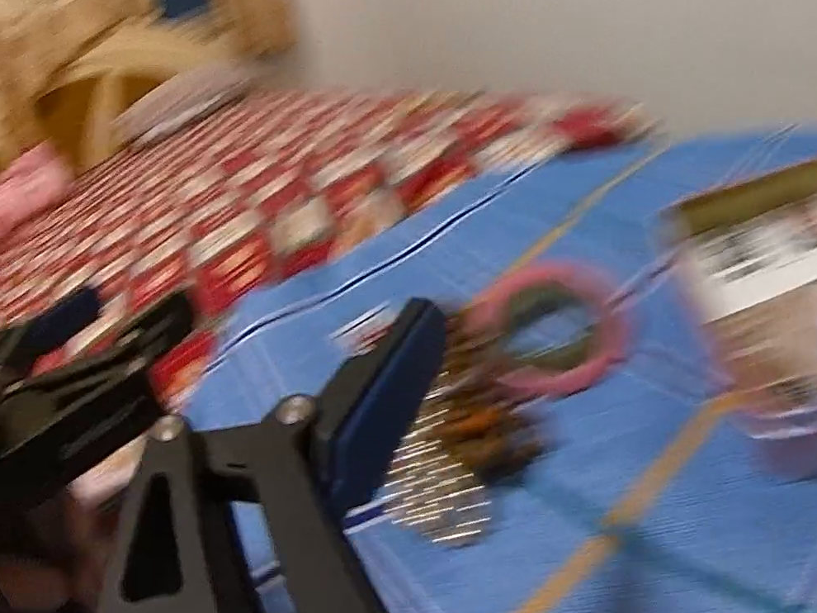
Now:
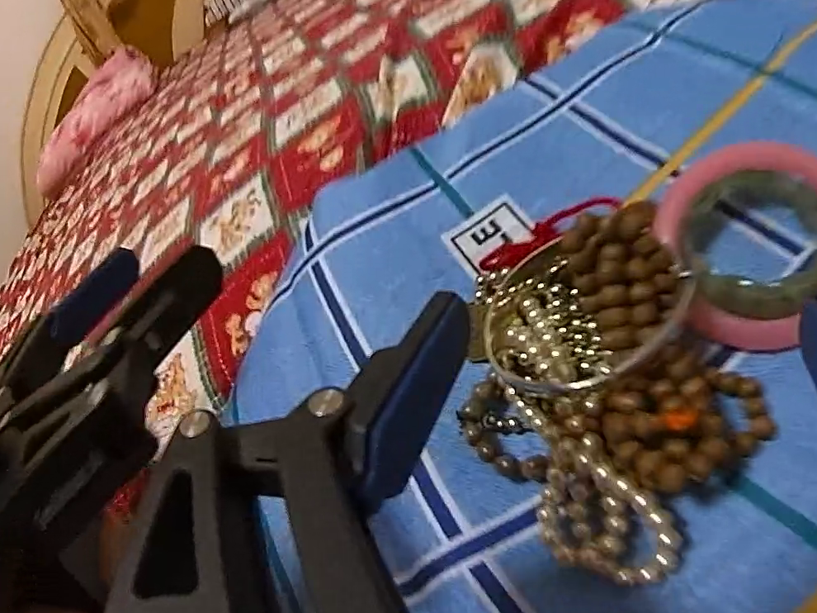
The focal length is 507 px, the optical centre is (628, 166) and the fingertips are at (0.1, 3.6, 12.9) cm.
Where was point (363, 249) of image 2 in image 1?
[282, 335]
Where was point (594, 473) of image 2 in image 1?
[434, 468]
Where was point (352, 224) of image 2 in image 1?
[275, 316]
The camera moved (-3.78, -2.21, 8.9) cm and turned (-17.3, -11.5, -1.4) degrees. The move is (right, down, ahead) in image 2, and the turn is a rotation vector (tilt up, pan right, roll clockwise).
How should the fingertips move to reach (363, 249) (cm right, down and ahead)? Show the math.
In image 1: (282, 335)
Lens distortion: too large to triangulate
Depth ≈ 20.7 cm
Right of the camera ≈ -12.1 cm
Down from the camera ≈ 3.8 cm
Offset = (right, down, depth) - fingertips = (-12.1, 3.8, 20.7) - (0.1, 3.6, 12.9) = (-12.2, 0.2, 7.8) cm
Would closing now pinch that exact spot? no
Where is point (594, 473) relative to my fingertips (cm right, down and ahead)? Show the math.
In image 1: (434, 468)
Lens distortion: too large to triangulate
Depth ≈ 11.8 cm
Right of the camera ≈ -0.9 cm
Down from the camera ≈ 8.3 cm
Offset = (right, down, depth) - fingertips = (-0.9, 8.3, 11.8) - (0.1, 3.6, 12.9) = (-1.0, 4.7, -1.1) cm
Would closing now pinch that exact spot? no
